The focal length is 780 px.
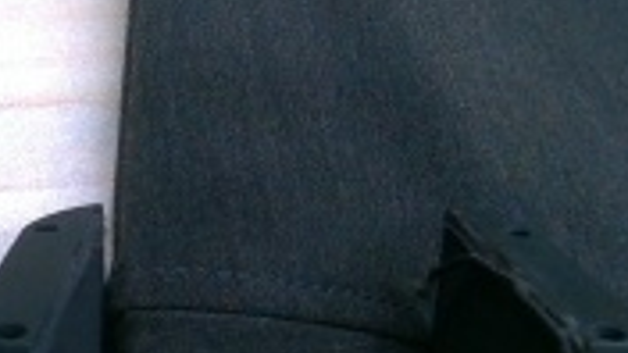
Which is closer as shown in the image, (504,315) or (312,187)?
(504,315)

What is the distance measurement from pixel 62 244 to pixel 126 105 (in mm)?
32

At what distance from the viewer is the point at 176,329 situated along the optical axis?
0.295 feet

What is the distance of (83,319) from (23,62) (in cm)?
6.1

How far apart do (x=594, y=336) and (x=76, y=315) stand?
0.164ft

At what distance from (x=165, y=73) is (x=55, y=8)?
0.109 feet

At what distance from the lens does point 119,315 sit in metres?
0.090

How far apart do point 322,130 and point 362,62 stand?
1.7 centimetres

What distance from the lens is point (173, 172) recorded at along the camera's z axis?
10.2 cm

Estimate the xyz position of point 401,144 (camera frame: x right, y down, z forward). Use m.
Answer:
(0.013, -0.005, 0.119)

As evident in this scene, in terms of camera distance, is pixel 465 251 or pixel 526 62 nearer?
pixel 465 251

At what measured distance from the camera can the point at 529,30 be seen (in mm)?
147

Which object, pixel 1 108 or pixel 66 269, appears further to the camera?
pixel 1 108

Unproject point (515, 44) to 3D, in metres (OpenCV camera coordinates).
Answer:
(0.034, -0.023, 0.143)

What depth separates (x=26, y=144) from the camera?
0.119 meters

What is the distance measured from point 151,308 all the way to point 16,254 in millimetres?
18

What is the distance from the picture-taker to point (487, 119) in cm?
12.8

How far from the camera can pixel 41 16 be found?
0.428 ft

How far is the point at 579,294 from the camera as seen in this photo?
3.25 inches

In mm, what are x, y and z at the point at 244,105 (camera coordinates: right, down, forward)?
(-10, -10, 113)

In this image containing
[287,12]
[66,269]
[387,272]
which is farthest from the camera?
[287,12]

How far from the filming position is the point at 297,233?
4.02 inches

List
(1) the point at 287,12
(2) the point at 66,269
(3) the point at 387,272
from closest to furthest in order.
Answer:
(2) the point at 66,269 < (3) the point at 387,272 < (1) the point at 287,12
